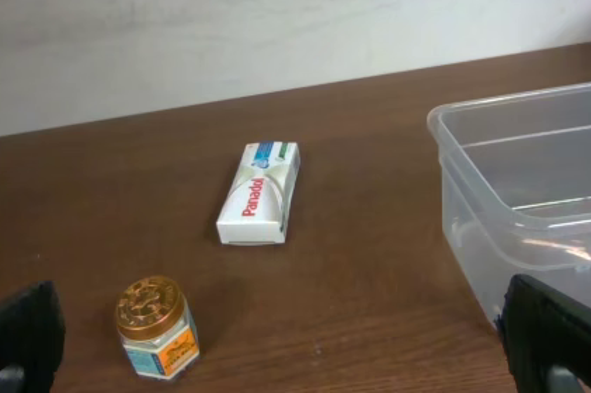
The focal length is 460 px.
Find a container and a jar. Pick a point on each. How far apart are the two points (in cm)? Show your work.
Container: pixel (588, 166), depth ≈ 34.0 cm
Jar: pixel (155, 323), depth ≈ 24.8 cm
Difference across the image ≈ 31.0 cm
Depth difference = 34.0 - 24.8 = 9.2 cm
Total distance = sqrt(difference across the image^2 + depth difference^2) = sqrt(31.0^2 + 9.2^2) = 32.3 cm
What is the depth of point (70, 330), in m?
0.313
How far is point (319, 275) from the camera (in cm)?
32.8
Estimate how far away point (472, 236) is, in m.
0.277
